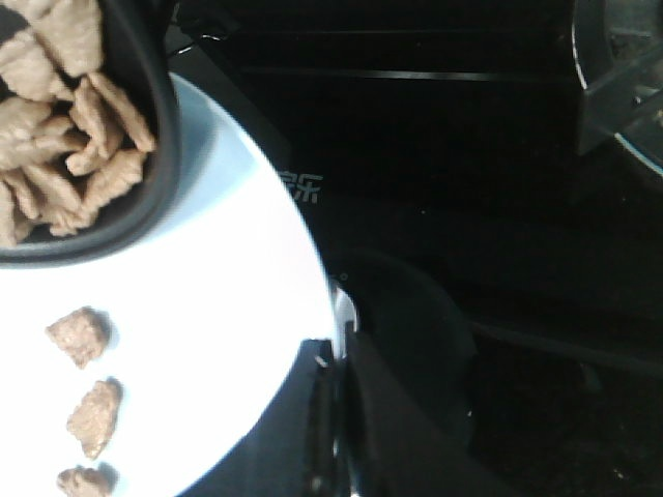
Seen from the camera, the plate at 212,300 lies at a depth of 14 cm.
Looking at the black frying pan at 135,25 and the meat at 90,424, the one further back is the meat.
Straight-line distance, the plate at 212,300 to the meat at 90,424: 5 cm.
